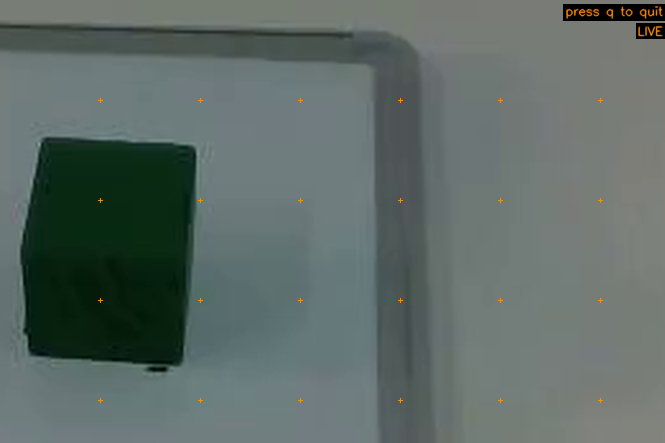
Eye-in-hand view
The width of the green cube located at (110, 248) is 50 mm.
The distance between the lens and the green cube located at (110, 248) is 451 mm.
